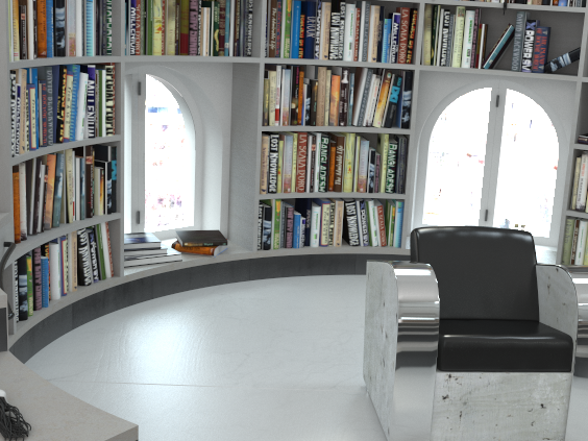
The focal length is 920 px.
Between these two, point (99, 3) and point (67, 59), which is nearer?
point (67, 59)

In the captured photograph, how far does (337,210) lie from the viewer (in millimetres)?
5552

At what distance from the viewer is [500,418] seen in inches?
132

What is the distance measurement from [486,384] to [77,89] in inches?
90.1

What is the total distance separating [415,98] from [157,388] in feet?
8.12

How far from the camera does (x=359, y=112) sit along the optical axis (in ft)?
17.9

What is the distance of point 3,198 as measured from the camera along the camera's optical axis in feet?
12.4

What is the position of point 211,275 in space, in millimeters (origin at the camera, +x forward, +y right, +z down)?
(5255, -466, 313)

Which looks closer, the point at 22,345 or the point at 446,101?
the point at 22,345

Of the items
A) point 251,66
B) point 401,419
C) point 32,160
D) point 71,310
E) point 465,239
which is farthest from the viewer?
point 251,66

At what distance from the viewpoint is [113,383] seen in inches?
153

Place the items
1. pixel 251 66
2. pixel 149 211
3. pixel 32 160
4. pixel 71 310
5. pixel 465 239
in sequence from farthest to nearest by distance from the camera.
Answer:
1. pixel 149 211
2. pixel 251 66
3. pixel 71 310
4. pixel 32 160
5. pixel 465 239

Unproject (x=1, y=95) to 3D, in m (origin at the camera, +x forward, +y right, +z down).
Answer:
(3.68, -1.13, -0.49)

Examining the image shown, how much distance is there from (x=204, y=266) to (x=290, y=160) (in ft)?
2.60

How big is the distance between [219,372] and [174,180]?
22434mm

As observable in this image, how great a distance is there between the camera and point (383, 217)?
221 inches

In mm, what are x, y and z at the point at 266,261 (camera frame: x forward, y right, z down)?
(5437, -160, 239)

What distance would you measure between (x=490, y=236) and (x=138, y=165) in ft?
20.3

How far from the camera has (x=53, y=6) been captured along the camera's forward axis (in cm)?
417

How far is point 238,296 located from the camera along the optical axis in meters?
5.11

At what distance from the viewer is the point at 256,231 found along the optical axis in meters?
5.37

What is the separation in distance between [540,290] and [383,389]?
783 mm

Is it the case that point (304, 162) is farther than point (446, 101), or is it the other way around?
point (446, 101)
